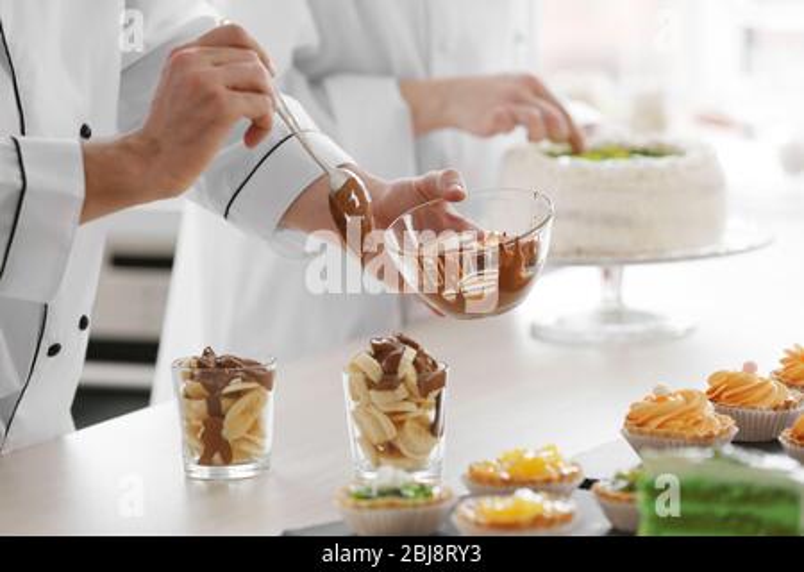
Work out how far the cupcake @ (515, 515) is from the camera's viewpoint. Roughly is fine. Approximately 174 centimetres
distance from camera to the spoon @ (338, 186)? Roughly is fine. Approximately 207 centimetres
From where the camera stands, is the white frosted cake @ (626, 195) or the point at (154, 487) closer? The point at (154, 487)
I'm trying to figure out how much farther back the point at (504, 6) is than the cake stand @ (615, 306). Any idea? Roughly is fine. Approximately 40 centimetres
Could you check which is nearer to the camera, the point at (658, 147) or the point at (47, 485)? The point at (47, 485)
